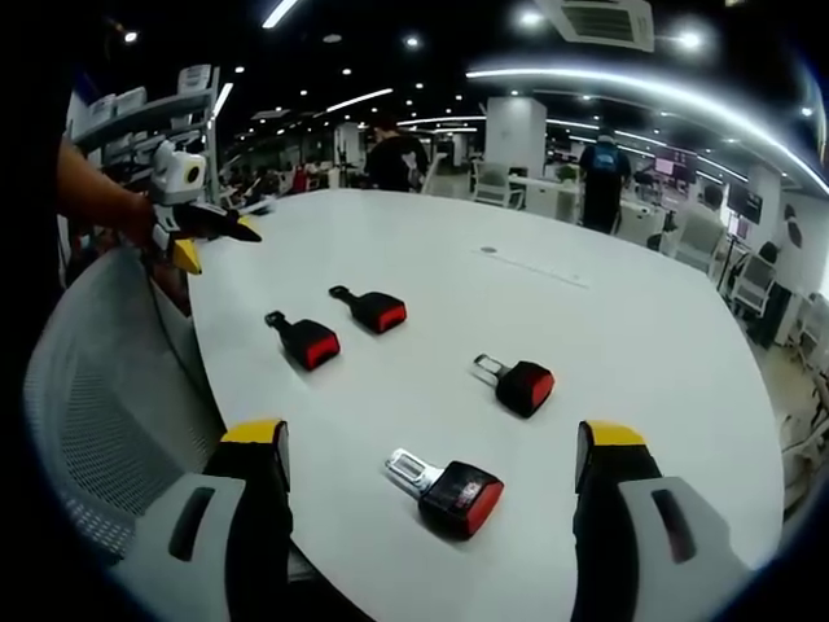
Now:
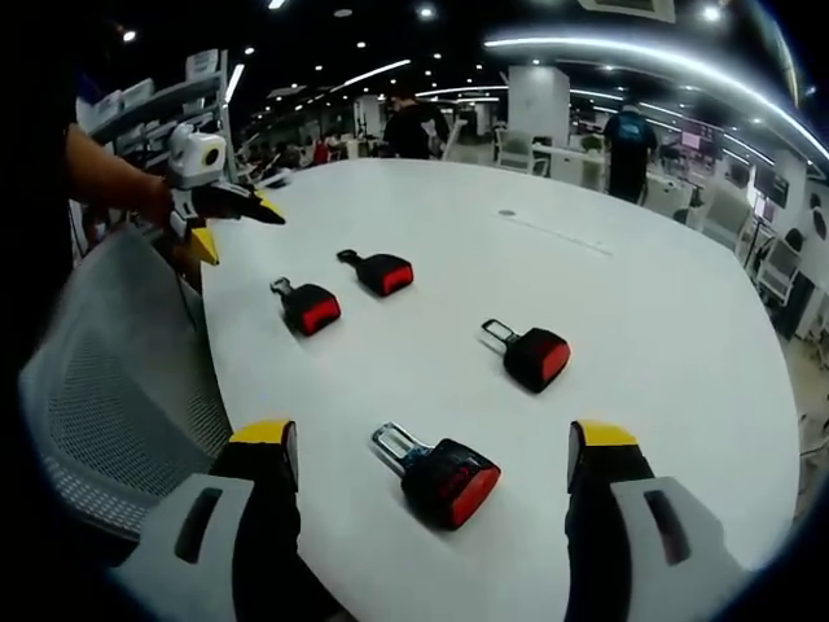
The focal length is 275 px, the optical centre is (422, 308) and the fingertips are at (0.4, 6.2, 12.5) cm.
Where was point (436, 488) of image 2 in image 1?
[450, 503]
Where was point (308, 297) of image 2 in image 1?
[308, 333]
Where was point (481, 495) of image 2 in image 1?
[488, 507]
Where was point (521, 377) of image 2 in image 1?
[512, 405]
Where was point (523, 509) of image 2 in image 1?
[526, 519]
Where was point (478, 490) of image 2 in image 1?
[486, 503]
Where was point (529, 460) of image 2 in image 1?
[527, 476]
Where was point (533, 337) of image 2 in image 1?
[521, 369]
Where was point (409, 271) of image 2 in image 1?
[403, 310]
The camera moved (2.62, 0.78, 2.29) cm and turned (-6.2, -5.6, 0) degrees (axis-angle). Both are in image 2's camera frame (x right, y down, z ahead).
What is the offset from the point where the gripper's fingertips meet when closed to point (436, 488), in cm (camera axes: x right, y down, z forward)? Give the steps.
Same point in image 1: (450, 503)
Lens distortion: too large to triangulate
Depth ≈ 13.2 cm
Right of the camera ≈ 0.8 cm
Down from the camera ≈ 10.2 cm
From the fingertips = (right, down, depth) − fingertips = (0.8, 10.2, 13.2) − (0.4, 6.2, 12.5) = (0.4, 4.0, 0.7) cm
Would closing now pinch that exact spot? no
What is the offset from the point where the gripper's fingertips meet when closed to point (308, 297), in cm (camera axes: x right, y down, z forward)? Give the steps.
Same point in image 1: (308, 333)
Lens distortion: small
With the camera's turn undone = (308, 333) rotated by (6.2, 5.6, 0) degrees = (339, 303)
Disparity in x = 339 − 308 = 31 px
Pixels from centre = 339 − 422 = -83 px
Depth = (focal length × move right − pixels from centre × move ahead) / disparity = (275 × 2.62 − (-83) × 2.29) / 31 = (720.5 − (-190.07)) / 31 = 910.57 / 31 = 29.4 cm
Right of the camera ≈ -13.0 cm
Down from the camera ≈ -1.3 cm
From the fingertips = (right, down, depth) − fingertips = (-13.0, -1.3, 29.4) − (0.4, 6.2, 12.5) = (-13.4, -7.5, 16.9) cm
Would closing now pinch that exact spot? no
